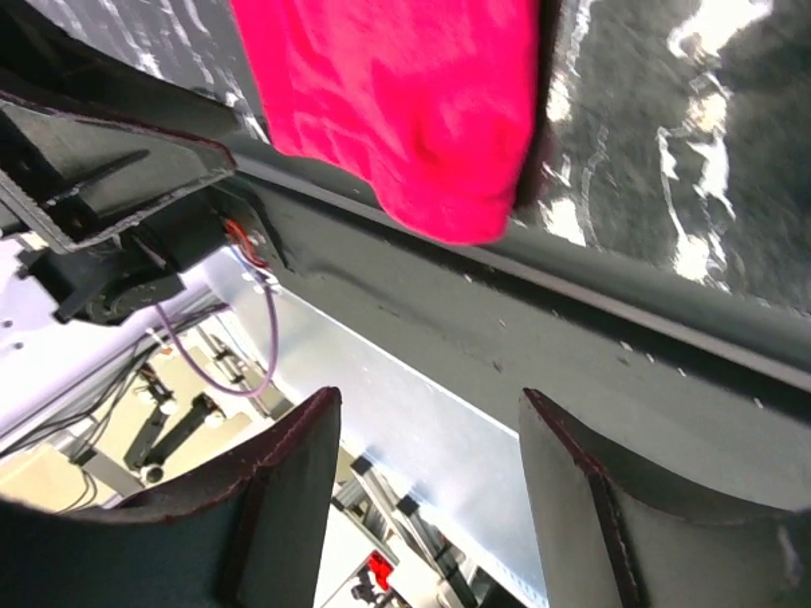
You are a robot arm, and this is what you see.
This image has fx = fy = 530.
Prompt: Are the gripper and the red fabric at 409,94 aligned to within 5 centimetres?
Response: Yes.

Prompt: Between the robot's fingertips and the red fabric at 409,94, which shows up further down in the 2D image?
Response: The robot's fingertips.

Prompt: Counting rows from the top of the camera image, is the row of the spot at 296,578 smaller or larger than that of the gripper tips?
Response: Larger.

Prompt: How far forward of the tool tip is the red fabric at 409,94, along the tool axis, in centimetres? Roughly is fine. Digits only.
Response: 11

